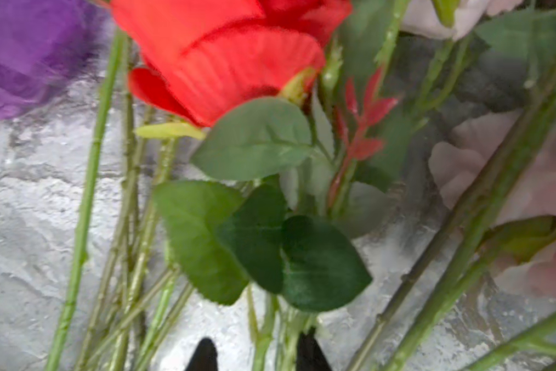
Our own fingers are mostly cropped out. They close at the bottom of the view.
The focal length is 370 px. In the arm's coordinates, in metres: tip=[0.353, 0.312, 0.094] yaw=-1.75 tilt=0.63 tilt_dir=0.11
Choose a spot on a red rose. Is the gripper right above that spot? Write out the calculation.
Red rose: pixel (230, 12)
Spot straight below the gripper: (287, 286)
Error right in the image ≈ -0.005 m
Error up in the image ≈ 0.084 m
Image right, in the arm's axes = (cos(yaw), sin(yaw)) = (cos(-1.75), sin(-1.75)) = (-0.178, -0.984)
Image up, in the arm's axes = (-sin(yaw), cos(yaw)) = (0.984, -0.178)
Move = error right * image right + error up * image up = -0.005 * (-0.178, -0.984) + 0.084 * (0.984, -0.178) = (0.084, -0.010) m
New position = tip + move = (0.353, 0.312) + (0.084, -0.010) = (0.437, 0.302) m
Distance to move = sqrt(0.084^2 + (-0.010)^2) = 0.085 m
Lined up (within 0.02 m)? 0.085 >= 0.02, so no
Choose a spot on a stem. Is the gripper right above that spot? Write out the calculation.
Stem: pixel (95, 166)
Spot straight below the gripper: (287, 286)
Error right in the image ≈ -0.103 m
Error up in the image ≈ 0.056 m
Image right, in the arm's axes = (cos(yaw), sin(yaw)) = (cos(-1.75), sin(-1.75)) = (-0.178, -0.984)
Image up, in the arm's axes = (-sin(yaw), cos(yaw)) = (0.984, -0.178)
Move = error right * image right + error up * image up = -0.103 * (-0.178, -0.984) + 0.056 * (0.984, -0.178) = (0.073, 0.091) m
New position = tip + move = (0.353, 0.312) + (0.073, 0.091) = (0.426, 0.403) m
Distance to move = sqrt(0.073^2 + 0.091^2) = 0.117 m
Lined up (within 0.02 m)? 0.117 >= 0.02, so no
